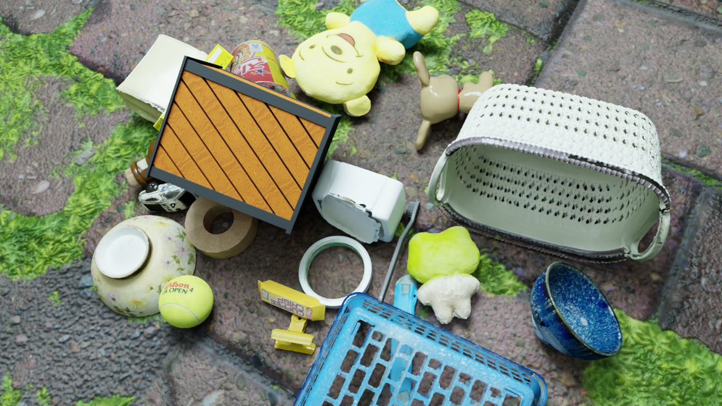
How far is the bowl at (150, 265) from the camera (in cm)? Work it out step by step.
Endpoints: (90, 265), (195, 265)
True span: about 13.8 cm
Span in the image = 195 - 90 = 105 px
Focal length: about 520 px
Distance from the camera = focal length * true span / span in the image = 520 * 13.8 / 105 = 68.3 cm
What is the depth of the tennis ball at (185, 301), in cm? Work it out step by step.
Endpoints: (158, 301), (213, 301)
True span: about 6.9 cm
Span in the image = 213 - 158 = 55 px
Distance from the camera = focal length * true span / span in the image = 520 * 6.9 / 55 = 65.2 cm
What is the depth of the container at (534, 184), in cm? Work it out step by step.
Endpoints: (434, 165), (670, 225)
True span: about 28.5 cm
Span in the image = sqrt((670 - 434)^2 + (225 - 165)^2) = 244 px
Distance from the camera = focal length * true span / span in the image = 520 * 28.5 / 244 = 60.7 cm
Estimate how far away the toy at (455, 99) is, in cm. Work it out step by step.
Endpoints: (419, 51), (419, 151)
True span: about 13.6 cm
Span in the image = 151 - 51 = 100 px
Distance from the camera = focal length * true span / span in the image = 520 * 13.6 / 100 = 70.7 cm
